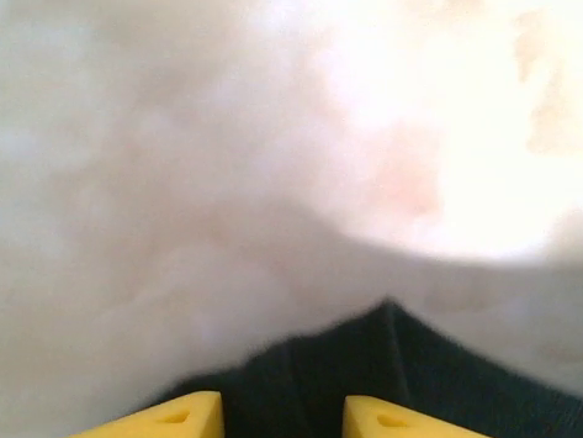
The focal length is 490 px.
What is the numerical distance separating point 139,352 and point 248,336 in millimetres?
24

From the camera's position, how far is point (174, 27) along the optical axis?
0.355 ft

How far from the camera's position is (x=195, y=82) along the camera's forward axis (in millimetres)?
109

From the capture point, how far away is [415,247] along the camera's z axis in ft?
0.40

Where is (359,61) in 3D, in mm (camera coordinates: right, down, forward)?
(16, -38, 120)

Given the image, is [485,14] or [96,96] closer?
[96,96]

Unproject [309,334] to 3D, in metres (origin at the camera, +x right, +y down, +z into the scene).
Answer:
(0.004, 0.027, 0.113)

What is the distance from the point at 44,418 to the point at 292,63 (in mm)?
95

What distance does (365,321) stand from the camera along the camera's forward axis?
115 millimetres

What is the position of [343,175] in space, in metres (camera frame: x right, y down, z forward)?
(0.012, -0.010, 0.118)

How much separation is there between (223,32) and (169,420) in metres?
0.08

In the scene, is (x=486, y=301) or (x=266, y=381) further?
(x=486, y=301)

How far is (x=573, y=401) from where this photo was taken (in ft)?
0.39

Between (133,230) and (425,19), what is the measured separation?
0.292 ft

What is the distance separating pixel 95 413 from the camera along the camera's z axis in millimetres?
100

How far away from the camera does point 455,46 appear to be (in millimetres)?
128

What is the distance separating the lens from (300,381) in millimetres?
106

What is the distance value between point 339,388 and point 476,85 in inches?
3.33

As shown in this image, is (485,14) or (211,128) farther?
(485,14)

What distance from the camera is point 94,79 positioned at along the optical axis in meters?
0.10

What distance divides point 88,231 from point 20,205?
14 mm
